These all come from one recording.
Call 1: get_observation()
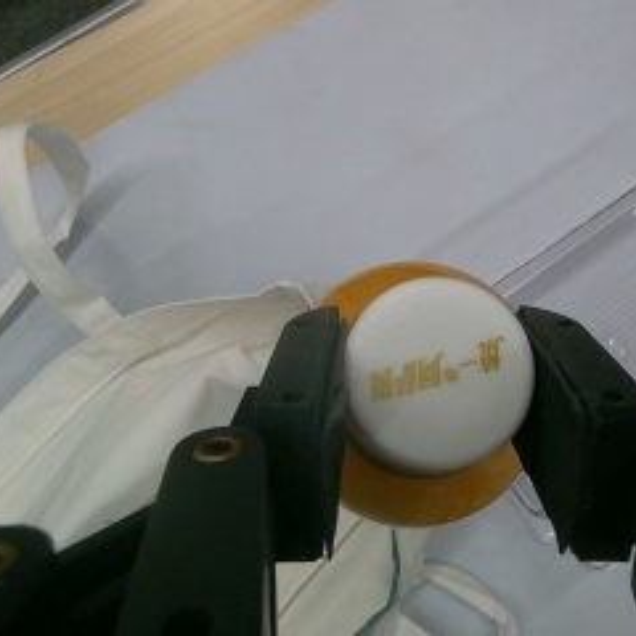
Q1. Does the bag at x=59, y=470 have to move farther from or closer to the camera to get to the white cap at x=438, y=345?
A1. Closer.

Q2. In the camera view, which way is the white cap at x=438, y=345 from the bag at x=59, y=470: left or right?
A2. Right.

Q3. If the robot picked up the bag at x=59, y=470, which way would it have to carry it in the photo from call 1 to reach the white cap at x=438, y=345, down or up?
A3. Up.

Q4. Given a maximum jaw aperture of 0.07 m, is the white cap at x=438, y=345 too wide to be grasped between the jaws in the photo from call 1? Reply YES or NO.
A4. NO.

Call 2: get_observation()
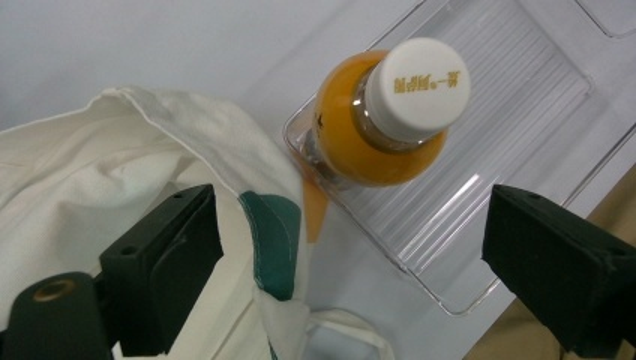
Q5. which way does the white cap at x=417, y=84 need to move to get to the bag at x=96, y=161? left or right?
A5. Left.

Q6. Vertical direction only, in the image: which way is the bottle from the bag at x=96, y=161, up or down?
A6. Up.

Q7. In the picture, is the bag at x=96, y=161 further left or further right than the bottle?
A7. Left.

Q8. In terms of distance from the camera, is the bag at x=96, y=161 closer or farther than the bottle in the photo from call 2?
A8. Farther.

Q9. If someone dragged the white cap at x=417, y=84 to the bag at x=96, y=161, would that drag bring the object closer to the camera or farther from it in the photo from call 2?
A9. Farther.

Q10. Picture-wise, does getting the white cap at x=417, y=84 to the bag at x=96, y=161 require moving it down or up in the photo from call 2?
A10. Down.

